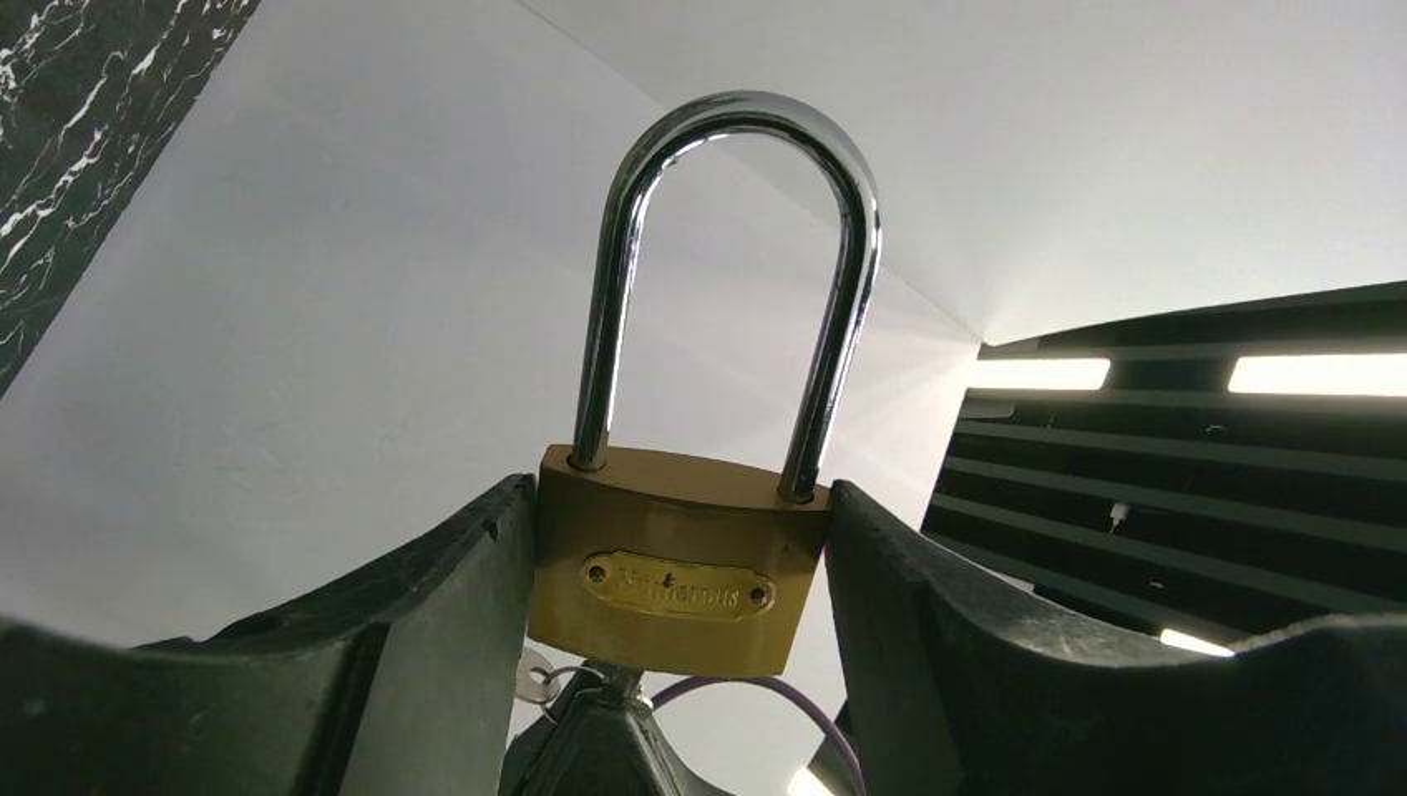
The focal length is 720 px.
Q1. From the image, estimate how long the brass padlock at column 681, row 539 really is. Use centimeters.
A1. 10.4

Q2. Ignore everything else; how wide is the brass padlock at column 681, row 539? Use centimeters.
A2. 4.7

Q3. From where this photo was taken, how far away is the steel shackle at column 735, row 111? Use centimeters.
A3. 11.2

Q4. The brass padlock at column 681, row 539 — depth? Use centimeters.
A4. 13.1

